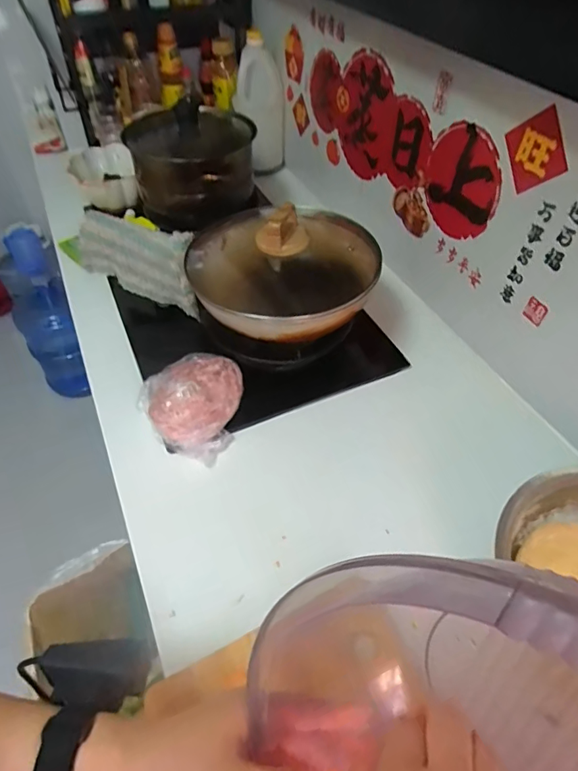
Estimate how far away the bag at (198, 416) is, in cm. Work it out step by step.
Endpoints: (208, 353), (208, 467)
True size ≈ 15.8 cm
Apparent size = 467 - 353 = 114 px
Focal length ≈ 470 px
Depth = focal length × true size / apparent size = 470 × 15.8 / 114 = 65.1 cm
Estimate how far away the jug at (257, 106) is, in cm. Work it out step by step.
Endpoints: (258, 30), (257, 174)
True size ≈ 35.2 cm
Apparent size = √((258 - 257)² + (174 - 30)²) = 144 px
Depth = focal length × true size / apparent size = 470 × 35.2 / 144 = 114.9 cm
